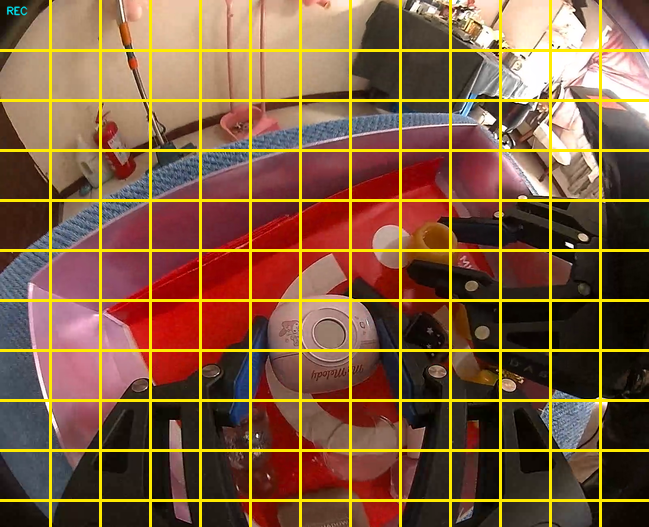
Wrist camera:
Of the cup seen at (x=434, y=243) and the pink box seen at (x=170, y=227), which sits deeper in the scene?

The cup, by depth.

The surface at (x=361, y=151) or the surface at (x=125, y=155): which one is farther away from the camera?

I'd go with the surface at (x=125, y=155).

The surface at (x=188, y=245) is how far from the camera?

112 mm.

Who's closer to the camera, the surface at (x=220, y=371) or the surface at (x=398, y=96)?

The surface at (x=220, y=371) is closest.

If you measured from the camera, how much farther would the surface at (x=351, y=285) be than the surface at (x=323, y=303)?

Around 29 mm, I think.

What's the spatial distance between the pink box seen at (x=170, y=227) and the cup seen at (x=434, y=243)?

It comes to 152 mm.

